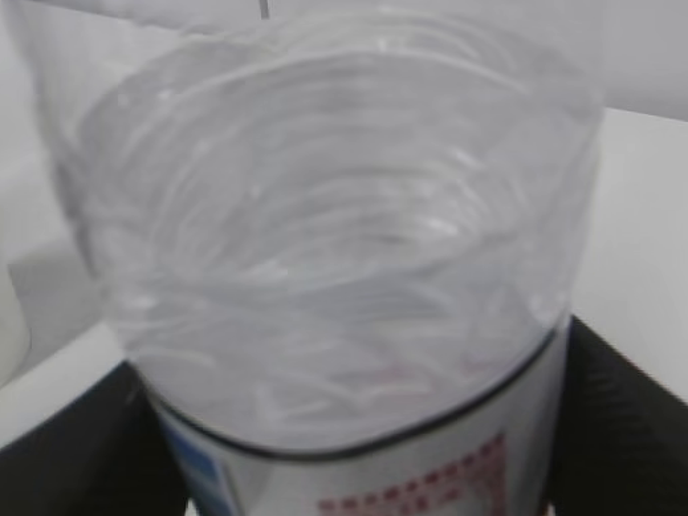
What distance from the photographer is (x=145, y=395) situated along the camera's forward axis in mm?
91

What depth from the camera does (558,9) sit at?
1.198ft

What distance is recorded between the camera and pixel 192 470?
0.093m

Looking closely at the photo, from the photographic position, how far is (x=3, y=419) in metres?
0.240

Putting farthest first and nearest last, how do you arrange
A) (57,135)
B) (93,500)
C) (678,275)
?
1. (57,135)
2. (678,275)
3. (93,500)

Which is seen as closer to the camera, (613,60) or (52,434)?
(52,434)

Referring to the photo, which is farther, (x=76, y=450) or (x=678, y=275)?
(x=678, y=275)

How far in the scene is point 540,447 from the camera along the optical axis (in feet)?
0.349

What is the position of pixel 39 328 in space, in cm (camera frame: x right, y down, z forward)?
(-12.4, 2.8, 27.7)

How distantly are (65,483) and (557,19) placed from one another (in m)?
0.371

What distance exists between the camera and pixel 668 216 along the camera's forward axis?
0.285 metres

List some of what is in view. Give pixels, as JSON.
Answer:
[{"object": "bottle", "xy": [334, 284]}]

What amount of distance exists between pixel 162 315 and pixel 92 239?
0.259ft

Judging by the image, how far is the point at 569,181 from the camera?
31.7cm

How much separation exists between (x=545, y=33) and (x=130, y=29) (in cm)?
36.7

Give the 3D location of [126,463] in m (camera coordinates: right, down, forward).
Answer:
(-0.027, 0.025, 0.084)

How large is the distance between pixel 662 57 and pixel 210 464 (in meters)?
0.349

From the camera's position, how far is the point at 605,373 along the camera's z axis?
0.093 metres
